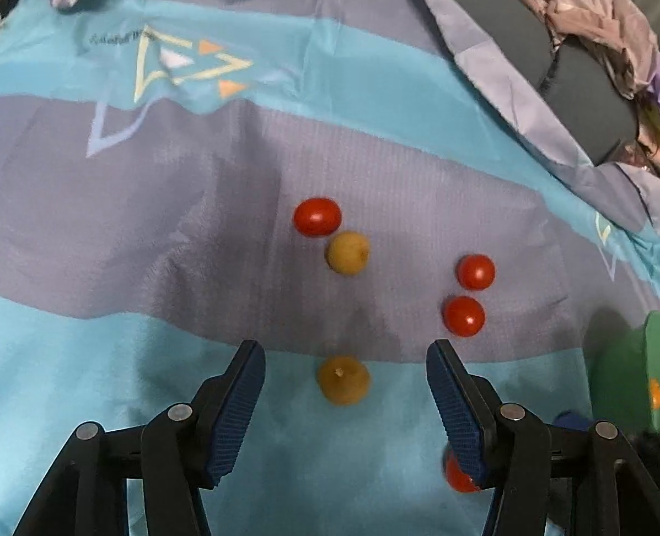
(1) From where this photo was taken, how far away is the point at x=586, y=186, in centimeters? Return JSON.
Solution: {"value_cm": 37.5}
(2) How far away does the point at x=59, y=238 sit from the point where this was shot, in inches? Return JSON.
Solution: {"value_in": 6.1}
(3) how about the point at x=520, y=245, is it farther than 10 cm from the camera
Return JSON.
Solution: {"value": true}
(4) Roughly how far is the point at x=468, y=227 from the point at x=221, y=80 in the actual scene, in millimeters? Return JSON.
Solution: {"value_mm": 247}
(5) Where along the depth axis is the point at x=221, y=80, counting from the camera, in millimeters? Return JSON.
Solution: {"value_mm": 256}
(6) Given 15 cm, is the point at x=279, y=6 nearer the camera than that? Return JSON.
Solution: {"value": false}
